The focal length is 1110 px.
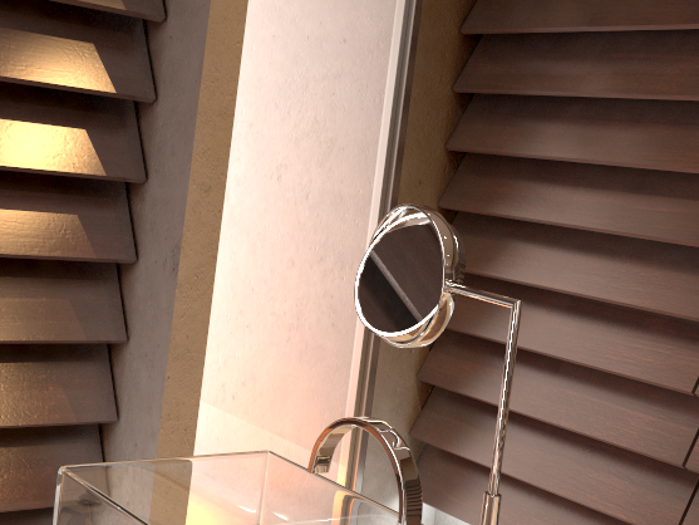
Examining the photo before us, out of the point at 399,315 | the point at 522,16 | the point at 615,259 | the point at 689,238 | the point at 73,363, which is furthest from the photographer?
the point at 522,16

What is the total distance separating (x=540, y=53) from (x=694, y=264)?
828mm

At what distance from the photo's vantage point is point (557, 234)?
3394mm

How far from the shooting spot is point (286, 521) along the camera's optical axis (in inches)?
62.7

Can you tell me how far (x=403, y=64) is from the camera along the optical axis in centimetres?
350

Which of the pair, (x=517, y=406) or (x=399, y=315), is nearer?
(x=399, y=315)

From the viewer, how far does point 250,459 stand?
5.29ft

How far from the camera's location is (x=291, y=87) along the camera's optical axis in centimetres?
324

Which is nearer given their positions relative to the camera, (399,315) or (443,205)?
(399,315)

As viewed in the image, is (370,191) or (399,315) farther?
(370,191)

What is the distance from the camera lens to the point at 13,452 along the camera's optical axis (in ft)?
8.24

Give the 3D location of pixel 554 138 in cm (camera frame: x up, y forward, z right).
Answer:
(37, 334, 60)

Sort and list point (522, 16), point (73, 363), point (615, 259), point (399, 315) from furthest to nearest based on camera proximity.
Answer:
point (522, 16) → point (615, 259) → point (73, 363) → point (399, 315)

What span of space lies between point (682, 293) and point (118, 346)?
4.83ft

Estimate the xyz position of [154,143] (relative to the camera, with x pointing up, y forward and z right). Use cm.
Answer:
(28, 256, -45)

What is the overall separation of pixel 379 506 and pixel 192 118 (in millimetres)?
1231

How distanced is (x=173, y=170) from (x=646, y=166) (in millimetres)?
1335

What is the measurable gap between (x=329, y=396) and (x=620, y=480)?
35.1 inches

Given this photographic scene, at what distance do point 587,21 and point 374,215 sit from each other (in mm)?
868

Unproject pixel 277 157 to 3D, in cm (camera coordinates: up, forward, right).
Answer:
(31, 325, -21)

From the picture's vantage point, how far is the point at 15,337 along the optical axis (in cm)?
241

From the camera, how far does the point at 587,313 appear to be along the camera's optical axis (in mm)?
3290

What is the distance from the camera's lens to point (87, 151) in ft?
8.14
